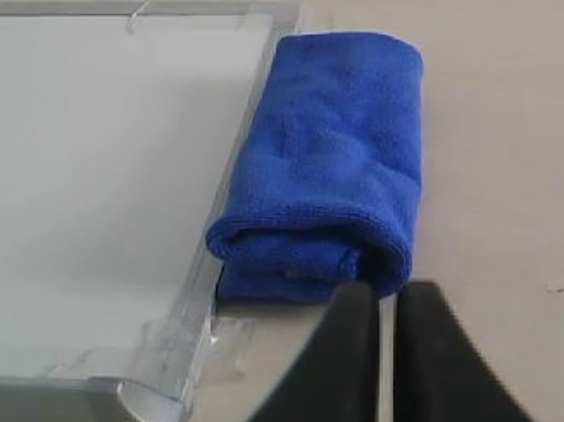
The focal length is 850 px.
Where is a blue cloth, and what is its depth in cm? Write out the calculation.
Position in the image: (326, 164)
Edges: (235, 165), (423, 170)
Span in the image = √((423 - 235)² + (170 - 165)²) = 188 px
True span ≈ 8.4 cm
Depth = focal length × true span / span in the image = 850 × 8.4 / 188 = 38.0 cm
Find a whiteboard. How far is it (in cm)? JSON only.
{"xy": [19, 185], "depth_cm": 41.2}
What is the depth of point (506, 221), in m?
0.38
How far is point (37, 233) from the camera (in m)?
0.38
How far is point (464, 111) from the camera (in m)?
0.44
